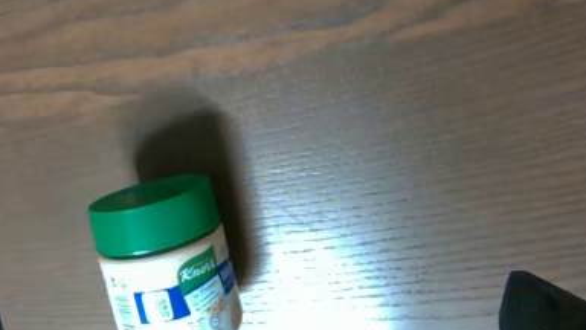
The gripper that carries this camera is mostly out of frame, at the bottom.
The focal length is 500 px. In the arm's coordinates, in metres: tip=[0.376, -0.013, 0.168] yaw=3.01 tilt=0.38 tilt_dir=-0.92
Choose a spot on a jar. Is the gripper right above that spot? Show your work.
Jar: at (156, 223)
Going straight down, the gripper lands at: (330, 158)
Offset right in the image: about -0.074 m
Offset up in the image: about -0.024 m
Image right, in the arm's axes = (cos(yaw), sin(yaw)) = (cos(3.01), sin(3.01)) = (-0.991, 0.131)
Image up, in the arm's axes = (-sin(yaw), cos(yaw)) = (-0.131, -0.991)
Move = offset right * image right + offset up * image up = -0.074 * (-0.991, 0.131) + (-0.024) * (-0.131, -0.991) = (0.076, 0.014) m
Target = tip + move = (0.376, -0.013) + (0.076, 0.014) = (0.452, 0.001) m
Length of the move = sqrt(0.076^2 + 0.014^2) = 0.077 m
Lined up (within 0.02 m)? 0.077 >= 0.02, so no
